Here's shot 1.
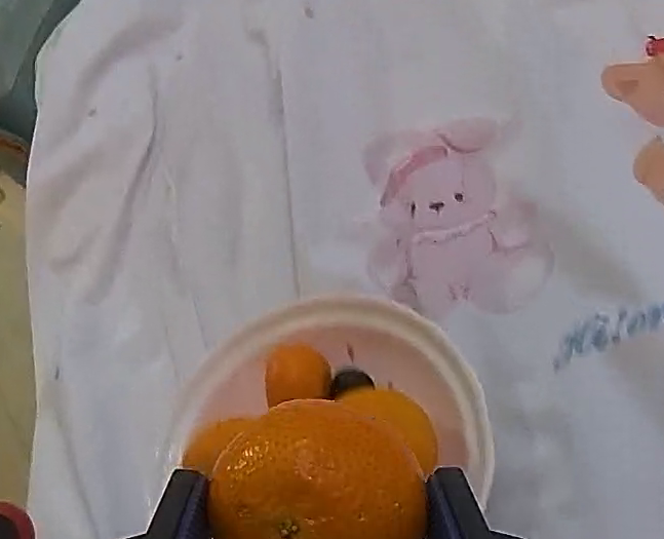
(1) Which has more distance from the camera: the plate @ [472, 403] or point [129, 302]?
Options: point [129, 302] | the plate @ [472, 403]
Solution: point [129, 302]
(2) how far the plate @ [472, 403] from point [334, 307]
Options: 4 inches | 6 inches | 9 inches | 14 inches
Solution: 4 inches
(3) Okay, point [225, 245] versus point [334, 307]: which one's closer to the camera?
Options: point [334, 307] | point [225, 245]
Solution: point [334, 307]
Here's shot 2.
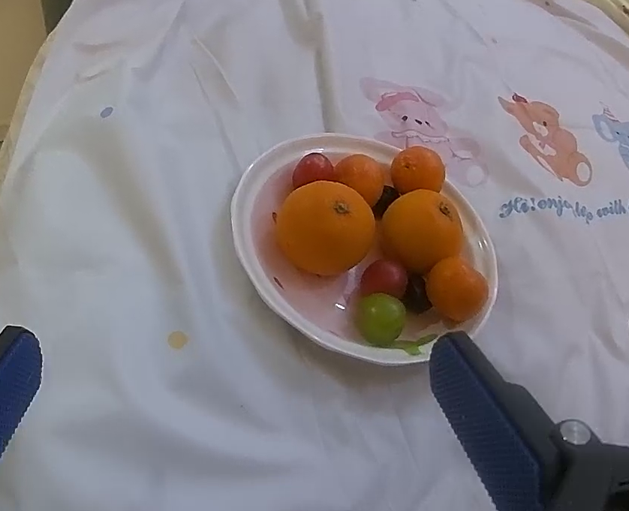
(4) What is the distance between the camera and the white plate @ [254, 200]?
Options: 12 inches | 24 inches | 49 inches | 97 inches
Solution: 12 inches
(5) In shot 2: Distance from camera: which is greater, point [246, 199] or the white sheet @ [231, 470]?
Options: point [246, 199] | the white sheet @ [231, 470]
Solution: point [246, 199]
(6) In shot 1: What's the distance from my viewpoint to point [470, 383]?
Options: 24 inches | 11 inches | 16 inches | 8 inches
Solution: 11 inches
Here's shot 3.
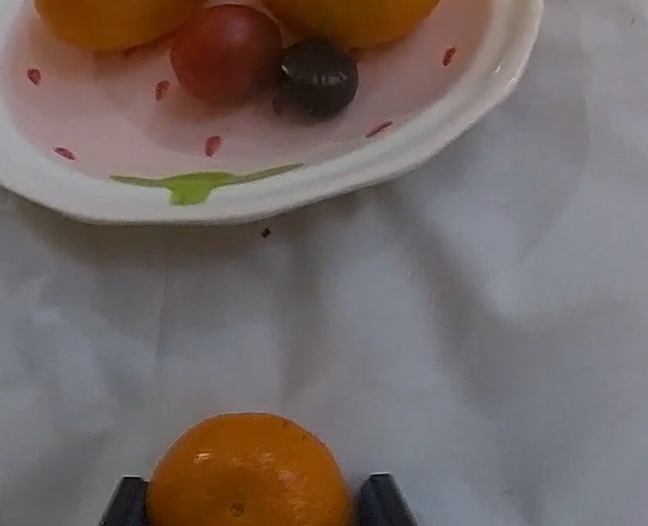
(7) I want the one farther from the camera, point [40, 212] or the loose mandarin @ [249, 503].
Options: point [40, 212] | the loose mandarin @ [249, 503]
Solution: point [40, 212]
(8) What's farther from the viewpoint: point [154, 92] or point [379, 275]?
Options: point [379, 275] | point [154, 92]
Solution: point [154, 92]
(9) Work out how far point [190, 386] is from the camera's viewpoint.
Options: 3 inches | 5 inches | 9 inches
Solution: 5 inches
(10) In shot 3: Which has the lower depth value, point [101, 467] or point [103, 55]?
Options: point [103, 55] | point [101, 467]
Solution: point [101, 467]
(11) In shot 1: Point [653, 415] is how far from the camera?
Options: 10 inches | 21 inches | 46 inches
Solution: 10 inches
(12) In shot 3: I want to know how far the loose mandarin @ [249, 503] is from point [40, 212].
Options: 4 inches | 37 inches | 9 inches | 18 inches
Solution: 4 inches
